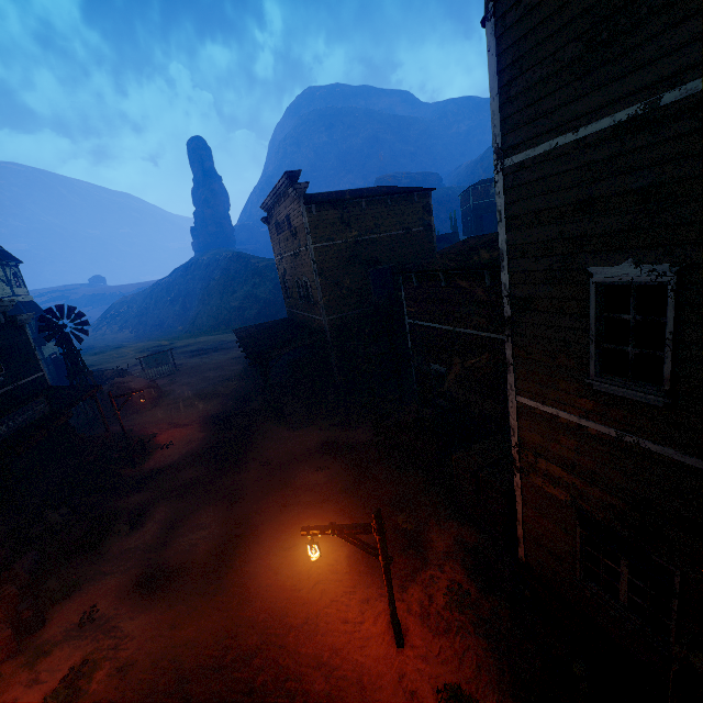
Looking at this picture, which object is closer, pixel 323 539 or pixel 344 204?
pixel 323 539

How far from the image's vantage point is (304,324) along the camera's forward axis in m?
24.1

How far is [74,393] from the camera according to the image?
17.8m

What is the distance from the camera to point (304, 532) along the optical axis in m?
6.94

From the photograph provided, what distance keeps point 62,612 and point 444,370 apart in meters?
13.9

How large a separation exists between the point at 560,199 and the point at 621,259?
118cm

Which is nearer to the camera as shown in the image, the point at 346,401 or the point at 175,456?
the point at 175,456

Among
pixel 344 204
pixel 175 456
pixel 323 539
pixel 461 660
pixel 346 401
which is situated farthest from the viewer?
pixel 346 401

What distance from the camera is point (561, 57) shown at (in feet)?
14.4

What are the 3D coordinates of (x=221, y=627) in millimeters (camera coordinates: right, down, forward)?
(-3171, 6730, 8562)

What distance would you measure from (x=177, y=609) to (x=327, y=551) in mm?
4135

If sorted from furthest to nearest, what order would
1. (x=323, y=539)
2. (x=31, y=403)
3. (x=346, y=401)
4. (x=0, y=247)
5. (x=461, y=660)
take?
1. (x=0, y=247)
2. (x=346, y=401)
3. (x=31, y=403)
4. (x=323, y=539)
5. (x=461, y=660)

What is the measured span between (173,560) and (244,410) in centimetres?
1169

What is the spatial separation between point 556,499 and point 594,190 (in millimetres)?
5076

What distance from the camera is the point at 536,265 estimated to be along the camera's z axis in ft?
17.9

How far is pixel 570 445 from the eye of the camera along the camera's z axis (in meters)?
5.73

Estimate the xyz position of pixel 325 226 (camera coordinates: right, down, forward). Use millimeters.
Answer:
(-1398, -6750, 19031)

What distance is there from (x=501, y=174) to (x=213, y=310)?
63.9 metres

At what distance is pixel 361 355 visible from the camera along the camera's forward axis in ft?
56.9

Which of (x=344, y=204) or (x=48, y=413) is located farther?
(x=344, y=204)

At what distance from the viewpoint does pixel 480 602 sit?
8078 millimetres

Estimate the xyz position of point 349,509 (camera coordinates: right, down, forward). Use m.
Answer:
(-0.06, 5.30, 11.82)

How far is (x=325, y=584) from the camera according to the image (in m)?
9.20
